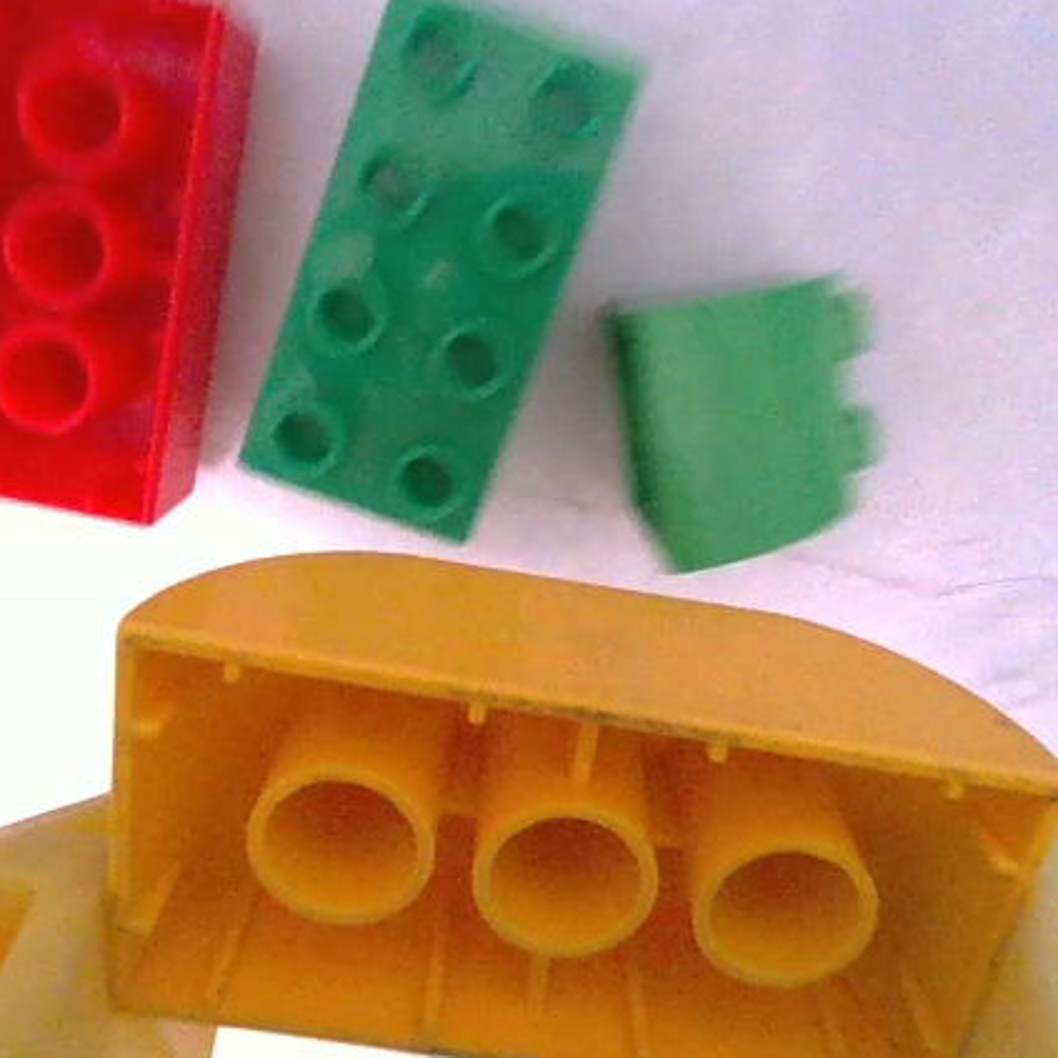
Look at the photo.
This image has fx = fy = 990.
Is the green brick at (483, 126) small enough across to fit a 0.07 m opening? yes
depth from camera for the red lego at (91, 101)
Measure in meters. 0.117 m
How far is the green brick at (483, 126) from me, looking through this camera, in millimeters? 118 mm
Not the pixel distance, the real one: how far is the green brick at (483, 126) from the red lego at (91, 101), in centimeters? 4.7 cm
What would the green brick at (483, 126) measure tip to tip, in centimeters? 6.2 cm
